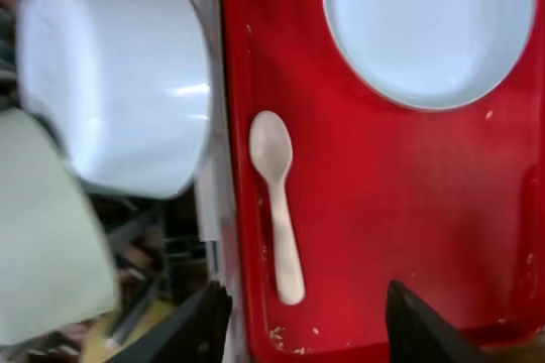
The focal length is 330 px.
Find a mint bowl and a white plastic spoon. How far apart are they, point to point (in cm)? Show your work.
Mint bowl: at (39, 232), depth ≈ 13.8 cm
White plastic spoon: at (280, 218), depth ≈ 26.0 cm
Gap across the image ≈ 9.3 cm
Depth gap = 26.0 − 13.8 = 12.2 cm
Distance = √(gap across the image² + depth gap²) = √(9.3² + 12.2²) = 15.3 cm
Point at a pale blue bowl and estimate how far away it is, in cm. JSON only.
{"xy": [121, 91], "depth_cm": 13.0}
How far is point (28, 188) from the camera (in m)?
0.137
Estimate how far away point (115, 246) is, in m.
0.239
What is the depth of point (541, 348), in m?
0.333
